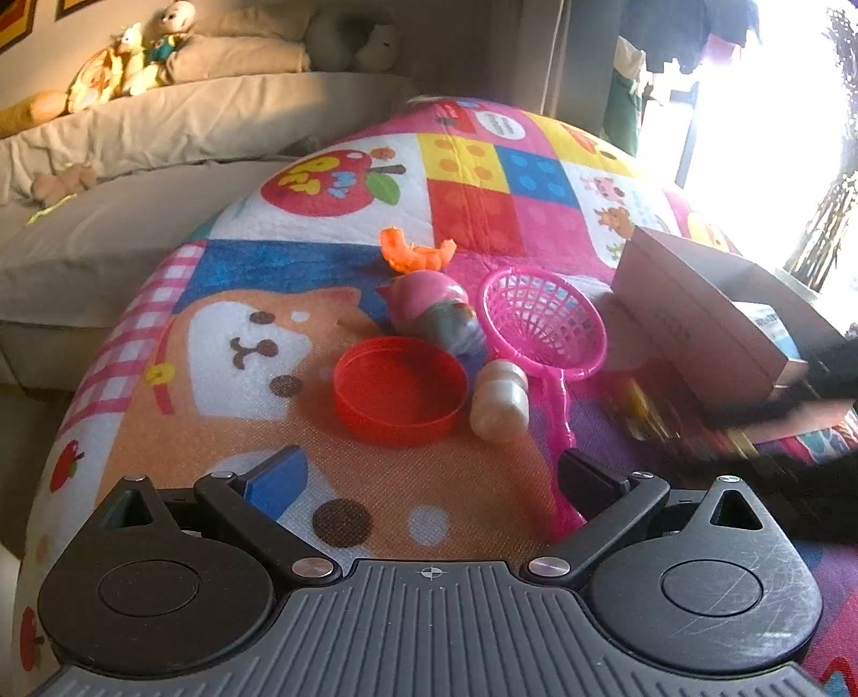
Q1. Of the orange toy near [415, 251] and the red lid, is the red lid the one that isn't nearer the camera?
[A] yes
[B] no
A1. B

Q2. To tow the box near [703, 321] closer to the centre of the photo, which side of it should the rope be tied to, left or right?
[A] left
[B] right
A2. A

Q3. If objects were handed over in order from the top of the image to the bottom, which of the red lid or the orange toy near [415, 251] would be handed over last?
[A] the red lid
[B] the orange toy
A3. A

Q4. Ranking the objects by how close they appear to the image's bottom edge, closest first, does the red lid rank above the orange toy near [415, 251]?
[A] no
[B] yes
A4. B

